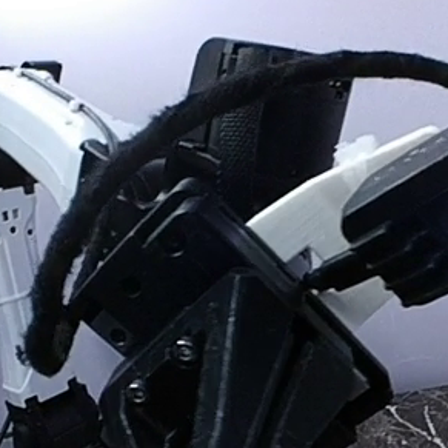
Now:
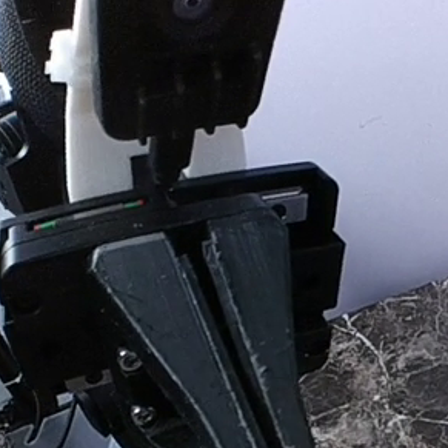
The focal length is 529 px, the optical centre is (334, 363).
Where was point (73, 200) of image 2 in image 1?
moved
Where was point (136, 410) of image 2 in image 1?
moved
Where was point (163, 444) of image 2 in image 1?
moved
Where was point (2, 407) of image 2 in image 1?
out of view
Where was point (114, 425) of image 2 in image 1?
out of view
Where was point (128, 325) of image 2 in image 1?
moved
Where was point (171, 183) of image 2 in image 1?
moved
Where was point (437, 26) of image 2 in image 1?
hidden
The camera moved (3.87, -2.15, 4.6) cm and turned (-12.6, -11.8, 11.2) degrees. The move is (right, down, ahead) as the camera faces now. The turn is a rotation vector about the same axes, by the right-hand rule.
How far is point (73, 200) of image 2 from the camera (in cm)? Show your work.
Same point in image 1: it moved, so can't triangulate
Depth ~ 12.6 cm
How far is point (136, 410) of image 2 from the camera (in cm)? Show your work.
Same point in image 1: it moved, so can't triangulate
Depth ~ 13.4 cm
